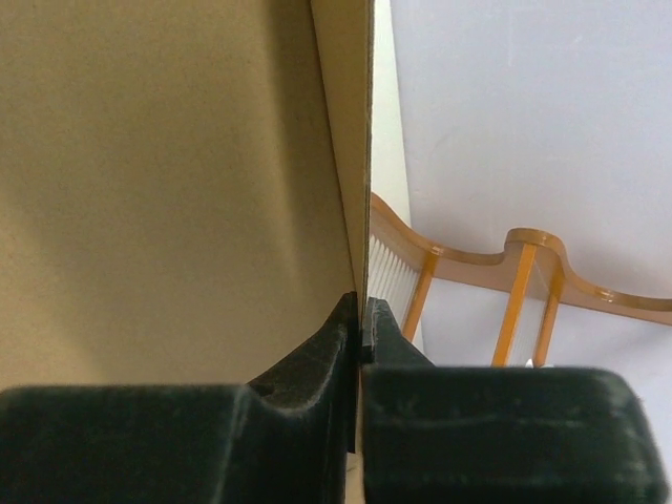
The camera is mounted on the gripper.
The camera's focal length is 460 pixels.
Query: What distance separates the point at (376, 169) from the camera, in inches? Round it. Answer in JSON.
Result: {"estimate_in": 16}
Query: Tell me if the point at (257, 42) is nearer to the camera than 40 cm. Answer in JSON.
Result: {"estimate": true}
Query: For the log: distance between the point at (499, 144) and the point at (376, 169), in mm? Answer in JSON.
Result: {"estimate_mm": 113}
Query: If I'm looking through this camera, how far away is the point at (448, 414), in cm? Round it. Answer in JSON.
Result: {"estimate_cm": 3}
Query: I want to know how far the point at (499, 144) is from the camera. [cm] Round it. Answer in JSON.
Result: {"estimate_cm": 39}
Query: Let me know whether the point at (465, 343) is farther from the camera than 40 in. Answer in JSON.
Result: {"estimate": false}
